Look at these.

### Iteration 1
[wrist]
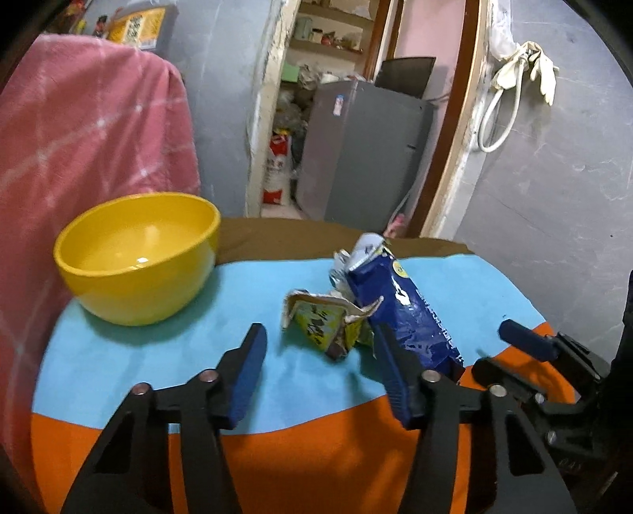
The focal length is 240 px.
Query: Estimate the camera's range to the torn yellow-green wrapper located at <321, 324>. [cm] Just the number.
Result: 15.2

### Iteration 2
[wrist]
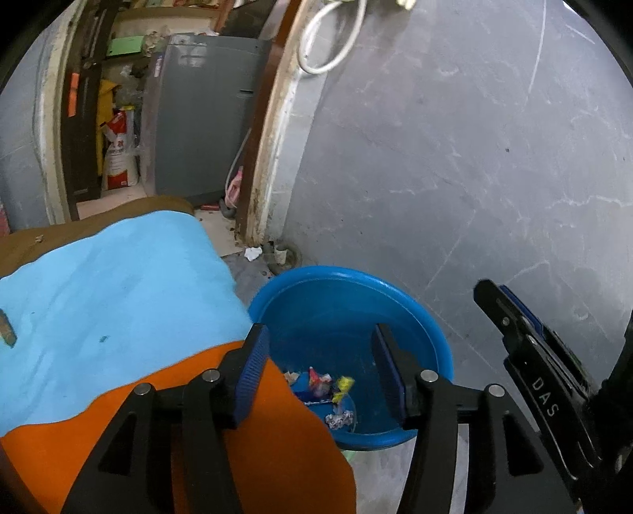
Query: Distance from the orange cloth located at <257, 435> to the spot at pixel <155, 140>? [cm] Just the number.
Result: 104.4
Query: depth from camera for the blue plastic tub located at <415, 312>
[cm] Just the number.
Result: 33.8
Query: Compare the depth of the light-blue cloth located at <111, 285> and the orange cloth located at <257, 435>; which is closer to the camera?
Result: orange cloth
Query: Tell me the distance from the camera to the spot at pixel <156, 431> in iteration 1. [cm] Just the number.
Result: 5.1
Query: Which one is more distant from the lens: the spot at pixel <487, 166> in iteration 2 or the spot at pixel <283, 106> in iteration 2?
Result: spot at pixel <283, 106> in iteration 2
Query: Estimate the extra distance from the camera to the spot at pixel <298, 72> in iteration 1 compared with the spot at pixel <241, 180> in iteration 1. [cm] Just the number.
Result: 64.9
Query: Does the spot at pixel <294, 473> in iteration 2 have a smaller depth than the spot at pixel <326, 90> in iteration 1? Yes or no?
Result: yes
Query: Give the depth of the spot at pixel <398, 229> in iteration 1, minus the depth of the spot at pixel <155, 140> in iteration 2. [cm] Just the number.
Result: 51.4
